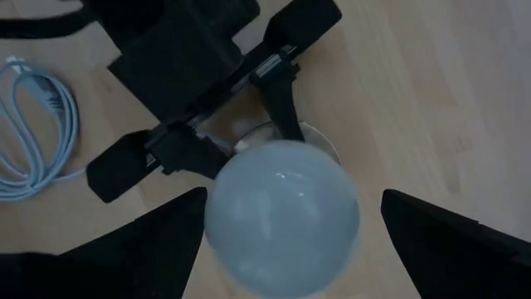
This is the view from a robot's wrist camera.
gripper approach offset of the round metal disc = 13.5 centimeters
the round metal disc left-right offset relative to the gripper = 1.4 centimeters to the left
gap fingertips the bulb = 1.6 centimeters
